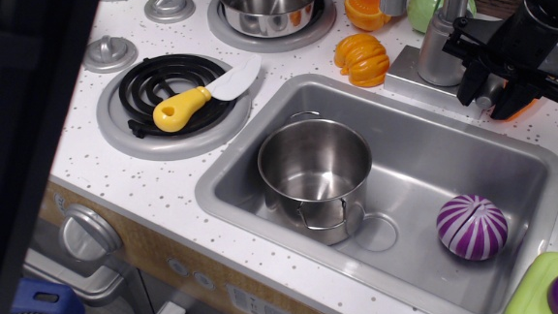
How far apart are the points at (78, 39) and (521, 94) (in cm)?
36.2
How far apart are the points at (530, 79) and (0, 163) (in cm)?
37.6
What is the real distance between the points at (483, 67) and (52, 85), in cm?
34.6
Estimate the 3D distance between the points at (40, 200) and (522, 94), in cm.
36.1
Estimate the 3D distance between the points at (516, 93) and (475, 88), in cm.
3.1
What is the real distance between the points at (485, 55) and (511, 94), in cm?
5.2
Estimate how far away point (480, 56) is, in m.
0.430
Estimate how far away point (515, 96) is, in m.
0.444
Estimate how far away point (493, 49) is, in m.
0.417
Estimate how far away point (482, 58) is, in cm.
43.0
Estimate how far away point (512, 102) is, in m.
0.445
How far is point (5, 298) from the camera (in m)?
0.170
